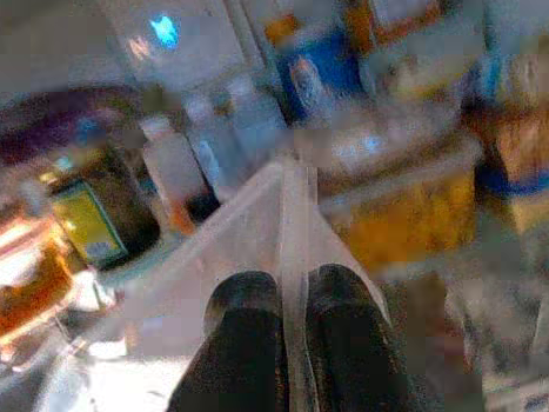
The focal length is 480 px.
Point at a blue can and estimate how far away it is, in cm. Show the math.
Location: (317, 64)
Edges: (281, 81), (354, 55)
Span in the image = sqrt((354 - 281)^2 + (81 - 55)^2) = 77 px
Actual span: about 6.9 cm
Depth = focal length * actual span / span in the image = 480 * 6.9 / 77 = 43.0 cm
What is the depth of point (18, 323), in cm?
35.0
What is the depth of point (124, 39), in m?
0.508
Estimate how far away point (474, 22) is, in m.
0.376
